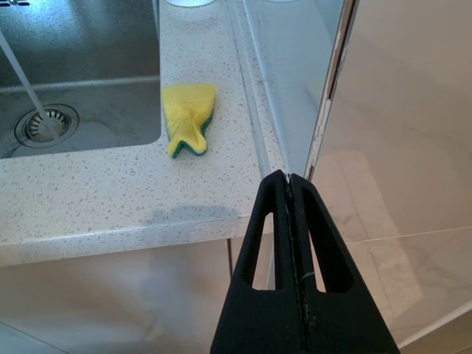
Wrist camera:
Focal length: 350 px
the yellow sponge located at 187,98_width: 5 centimeters
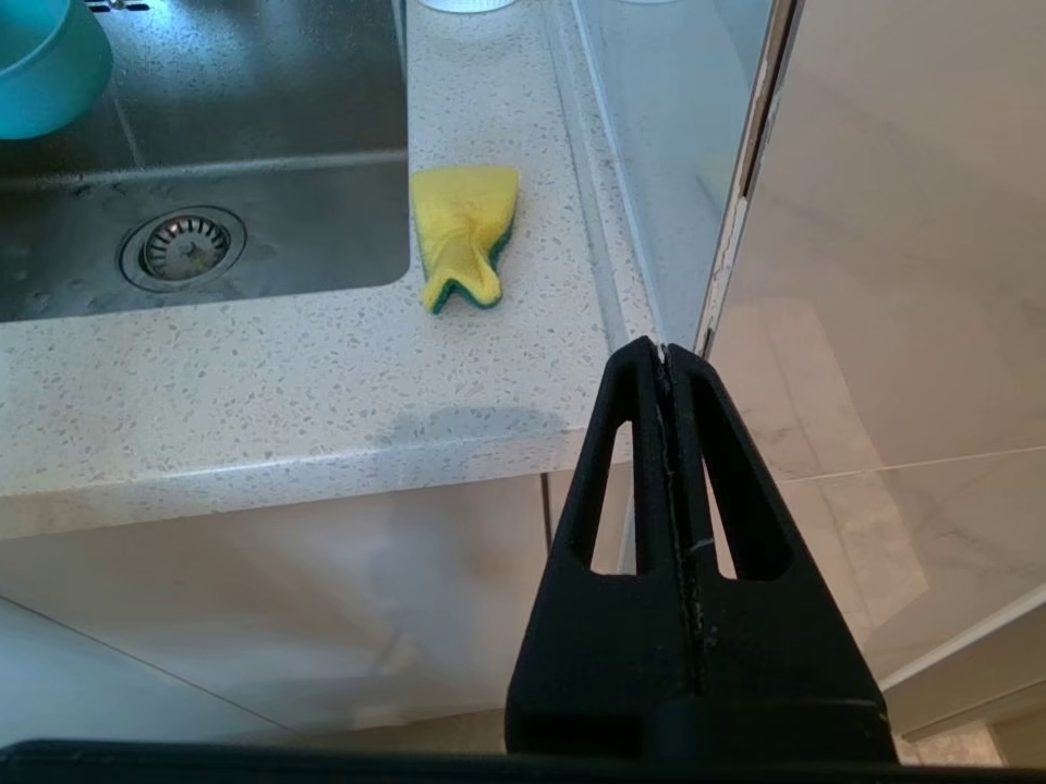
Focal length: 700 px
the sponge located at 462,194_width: 5 centimeters
